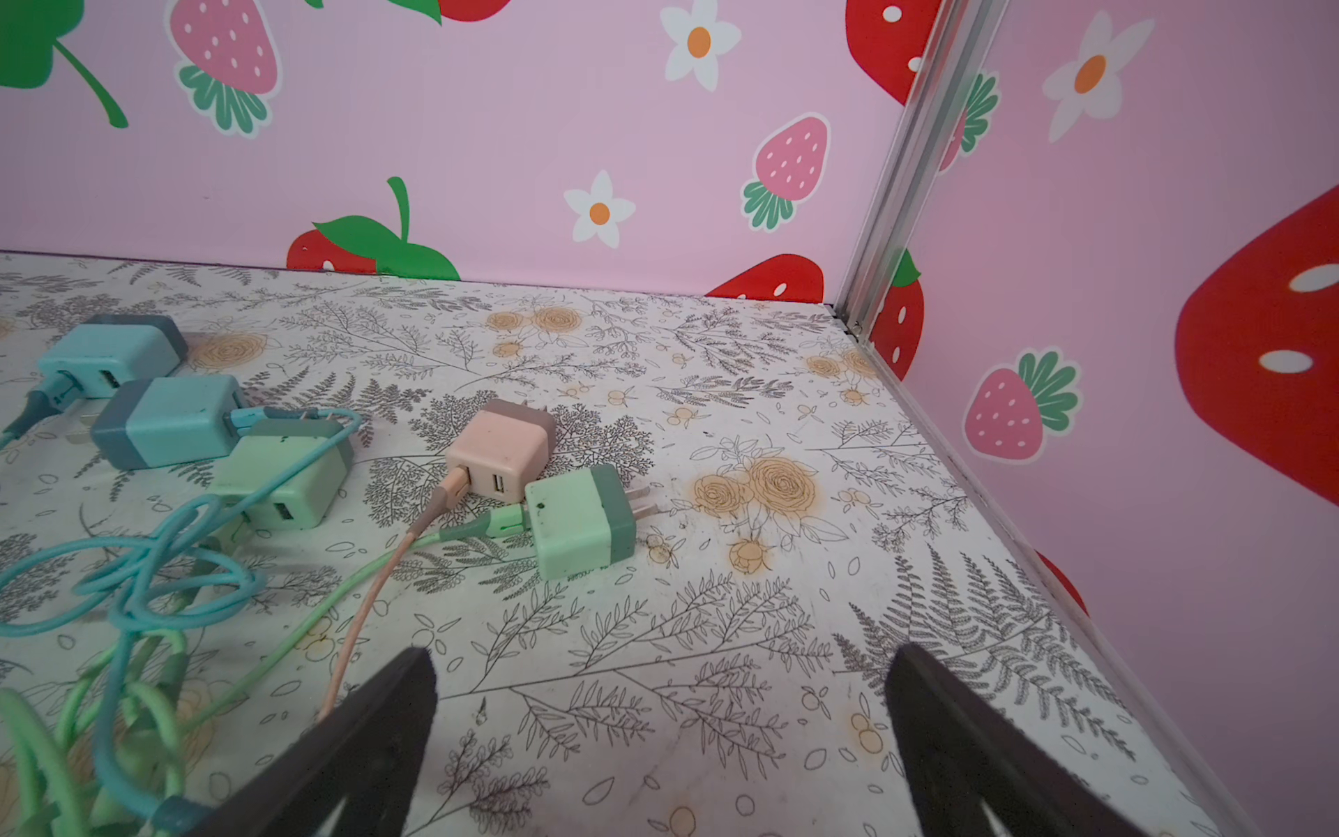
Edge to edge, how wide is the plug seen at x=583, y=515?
4.5 centimeters
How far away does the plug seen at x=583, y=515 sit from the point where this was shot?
21.2 centimeters
